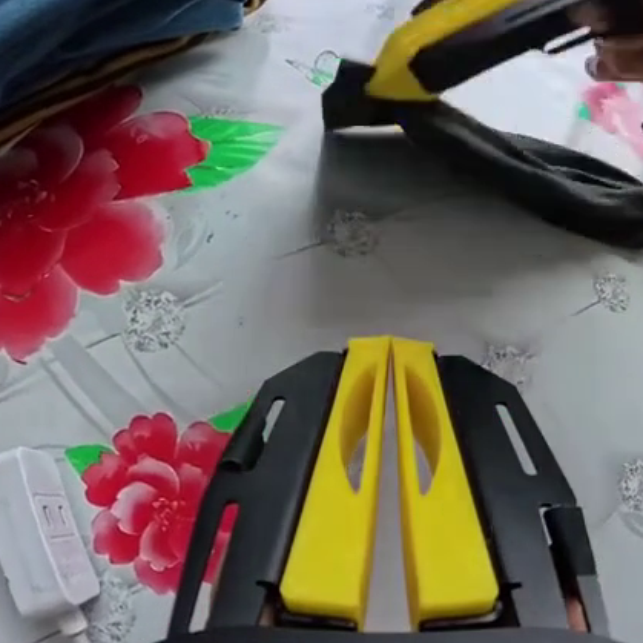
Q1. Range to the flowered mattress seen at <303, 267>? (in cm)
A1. It's 26.9 centimetres away.

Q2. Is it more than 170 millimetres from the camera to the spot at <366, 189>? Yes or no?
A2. Yes.

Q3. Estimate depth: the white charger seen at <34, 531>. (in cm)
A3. I'd estimate 15.4 centimetres.

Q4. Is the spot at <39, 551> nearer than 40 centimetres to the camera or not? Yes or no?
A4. Yes.

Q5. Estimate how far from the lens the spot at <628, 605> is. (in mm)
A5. About 192 millimetres.

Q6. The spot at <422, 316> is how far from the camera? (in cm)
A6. Its depth is about 26.6 centimetres.

